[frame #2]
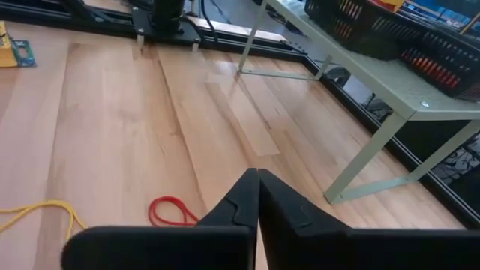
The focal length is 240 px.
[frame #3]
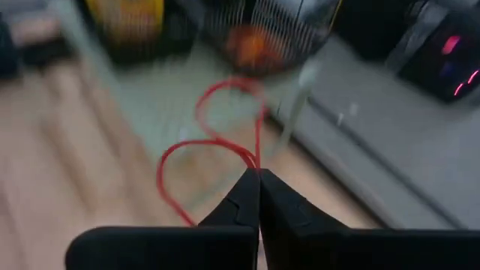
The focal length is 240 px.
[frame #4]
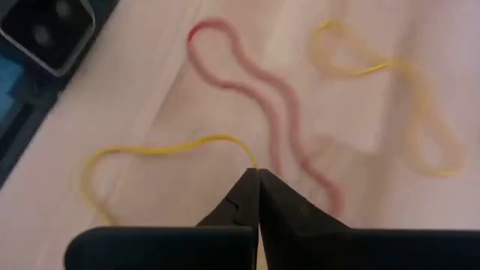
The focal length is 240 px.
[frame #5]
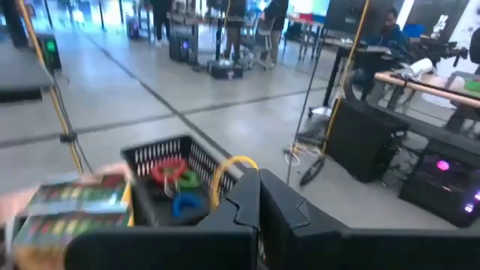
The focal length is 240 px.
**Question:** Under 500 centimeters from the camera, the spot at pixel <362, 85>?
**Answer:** yes

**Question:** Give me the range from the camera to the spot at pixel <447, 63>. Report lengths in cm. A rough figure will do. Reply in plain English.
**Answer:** Looking through the camera, the spot at pixel <447, 63> is about 216 centimeters away.

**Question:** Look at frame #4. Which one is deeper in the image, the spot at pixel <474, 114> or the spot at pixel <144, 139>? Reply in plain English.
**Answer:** As for the spot at pixel <144, 139> and the spot at pixel <474, 114>, the farther away is the spot at pixel <474, 114>.

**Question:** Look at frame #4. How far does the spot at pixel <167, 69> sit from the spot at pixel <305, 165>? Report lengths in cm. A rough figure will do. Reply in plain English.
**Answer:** The segment joining the spot at pixel <305, 165> and the spot at pixel <167, 69> has a length of 10 centimeters.

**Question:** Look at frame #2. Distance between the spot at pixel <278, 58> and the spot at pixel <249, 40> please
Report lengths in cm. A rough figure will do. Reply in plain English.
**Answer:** Going straight from the spot at pixel <278, 58> to the spot at pixel <249, 40> covers 18 centimeters.

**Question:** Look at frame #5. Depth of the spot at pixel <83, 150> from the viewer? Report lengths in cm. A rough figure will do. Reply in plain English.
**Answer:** From the look of it, the spot at pixel <83, 150> is 206 centimeters from the camera.

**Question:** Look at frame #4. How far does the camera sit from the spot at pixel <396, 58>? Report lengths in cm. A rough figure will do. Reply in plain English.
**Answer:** The range from the camera to the spot at pixel <396, 58> is 17 centimeters.

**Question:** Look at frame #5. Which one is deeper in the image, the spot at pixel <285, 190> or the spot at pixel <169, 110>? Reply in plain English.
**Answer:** Seen from the camera, of the spot at pixel <169, 110> and the spot at pixel <285, 190> the further one is the spot at pixel <169, 110>.

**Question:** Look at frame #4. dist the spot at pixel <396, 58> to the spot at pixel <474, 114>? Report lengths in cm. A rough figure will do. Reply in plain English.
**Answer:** Between the spot at pixel <396, 58> and the spot at pixel <474, 114>, the distance is 7 centimeters.

